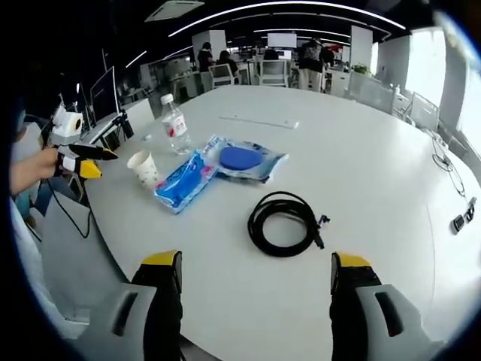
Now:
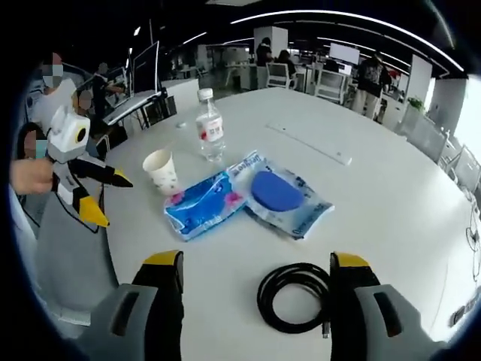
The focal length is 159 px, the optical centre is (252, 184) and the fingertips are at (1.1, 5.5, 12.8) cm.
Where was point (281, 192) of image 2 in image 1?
[244, 156]
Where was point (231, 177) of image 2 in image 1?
[201, 157]
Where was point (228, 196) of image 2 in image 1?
[202, 170]
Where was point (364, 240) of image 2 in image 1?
[322, 173]
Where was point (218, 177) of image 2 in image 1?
[191, 158]
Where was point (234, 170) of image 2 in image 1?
[202, 152]
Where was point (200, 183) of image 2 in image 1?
[177, 170]
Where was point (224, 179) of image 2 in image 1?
[196, 156]
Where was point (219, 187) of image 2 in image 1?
[194, 165]
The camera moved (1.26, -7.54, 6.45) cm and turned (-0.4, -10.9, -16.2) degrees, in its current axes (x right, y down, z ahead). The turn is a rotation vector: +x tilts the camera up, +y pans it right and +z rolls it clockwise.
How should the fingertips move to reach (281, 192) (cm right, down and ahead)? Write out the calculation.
In image 1: (244, 156)
Lens distortion: small
With the camera's turn undone = (244, 156) rotated by (0.4, 10.9, 16.2) degrees = (282, 158)
Shift in y = 158 - 192 = -34 px
Pixels from centre = 158 - 184 = -26 px
Depth = (focal length × move down - pixels from centre × move ahead) / shift = (159 × (-7.54) - (-26) × 6.45) / (-34) = (-1198.86 - (-167.7)) / (-34) = -1031.16 / (-34) = 30.3 cm
Right of the camera = (x - centre x) × depth / focal length = (281 - 252) × 30.3 / 159 = 5.5 cm
Down from the camera = (y - centre y) × depth / focal length = (192 - 184) × 30.3 / 159 = 1.5 cm
Offset = (right, down, depth) - fingertips = (5.5, 1.5, 30.3) - (1.1, 5.5, 12.8) = (4.4, -4.0, 17.5) cm
Between the fingers? no
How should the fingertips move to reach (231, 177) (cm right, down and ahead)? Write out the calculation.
In image 1: (201, 157)
Lens distortion: small
With the camera's turn undone = (201, 157) rotated by (0.4, 10.9, 16.2) degrees = (242, 148)
Shift in y = 148 - 177 = -29 px
Pixels from centre = 148 - 184 = -36 px
Depth = (focal length × move down - pixels from centre × move ahead) / shift = (159 × (-7.54) - (-36) × 6.45) / (-29) = (-1198.86 - (-232.2)) / (-29) = -966.66 / (-29) = 33.3 cm
Right of the camera = (x - centre x) × depth / focal length = (231 - 252) × 33.3 / 159 = -4.4 cm
Down from the camera = (y - centre y) × depth / focal length = (177 - 184) × 33.3 / 159 = -1.5 cm
Offset = (right, down, depth) - fingertips = (-4.4, -1.5, 33.3) - (1.1, 5.5, 12.8) = (-5.5, -7.0, 20.5) cm
Between the fingers? no
